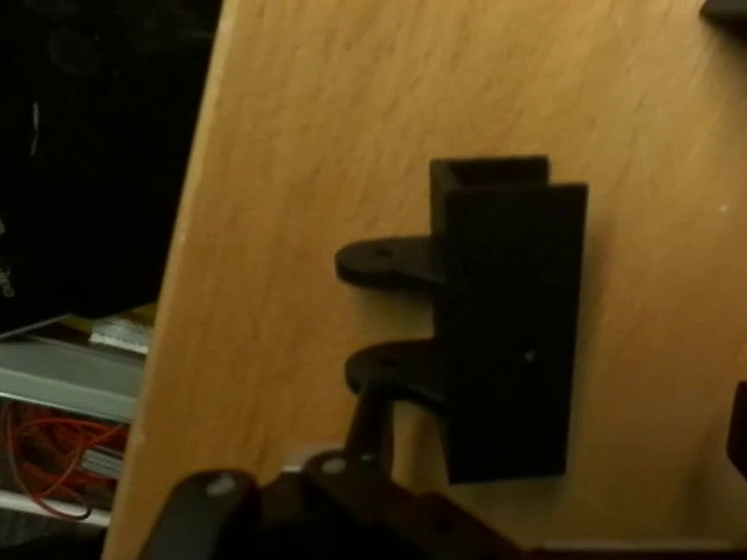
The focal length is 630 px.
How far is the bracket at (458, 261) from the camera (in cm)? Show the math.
Actual size ≈ 7.3 cm
Edges: (444, 450), (466, 159)
Size in pixels = √((466 − 444)² + (450 − 159)²) = 292 px
Distance from the camera = focal length × actual size ÷ size in pixels = 630 × 7.3 ÷ 292 = 15.8 cm
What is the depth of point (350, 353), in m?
0.19
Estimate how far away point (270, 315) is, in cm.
17.8
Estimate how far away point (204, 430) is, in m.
0.19
